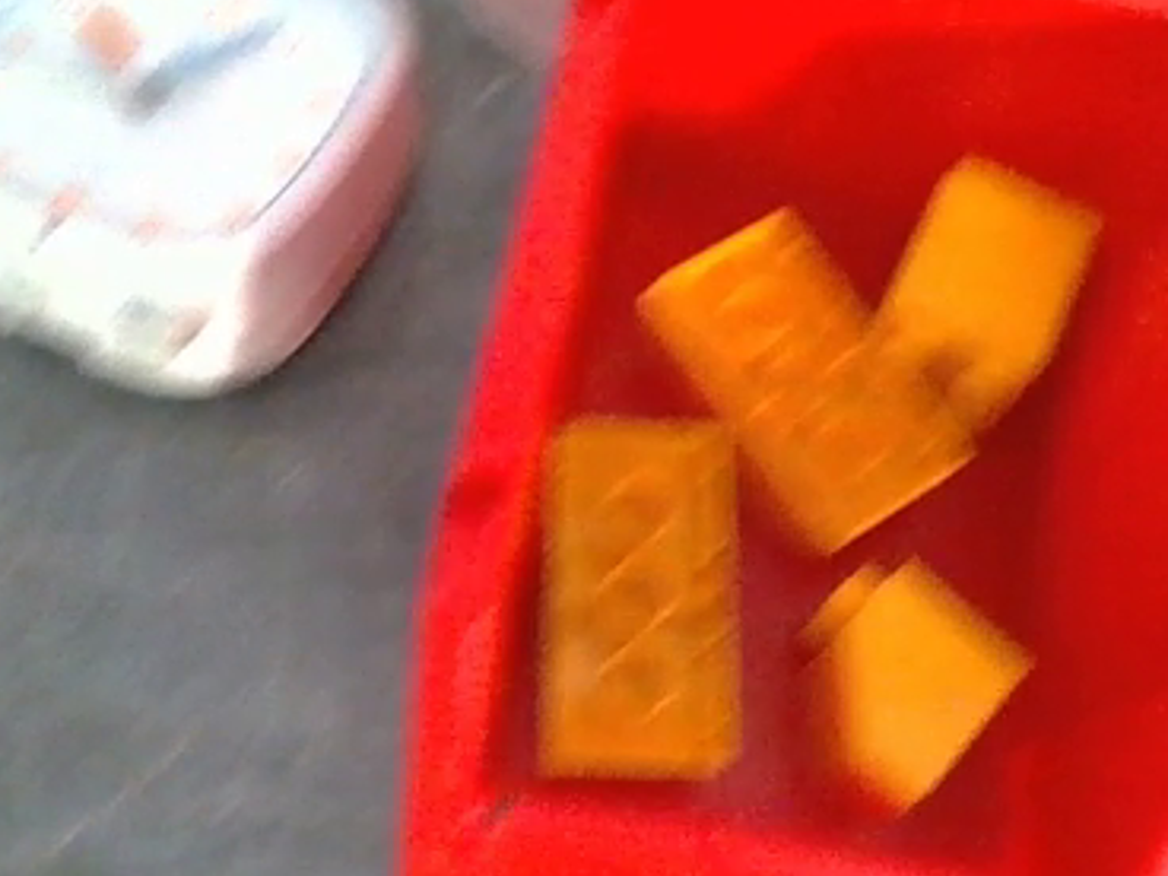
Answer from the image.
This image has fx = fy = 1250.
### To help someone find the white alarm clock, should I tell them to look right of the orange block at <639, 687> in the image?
no

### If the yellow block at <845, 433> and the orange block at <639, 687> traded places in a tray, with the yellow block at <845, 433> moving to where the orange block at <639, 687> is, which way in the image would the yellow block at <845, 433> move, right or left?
left

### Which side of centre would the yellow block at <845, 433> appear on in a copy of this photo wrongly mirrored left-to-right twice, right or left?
right

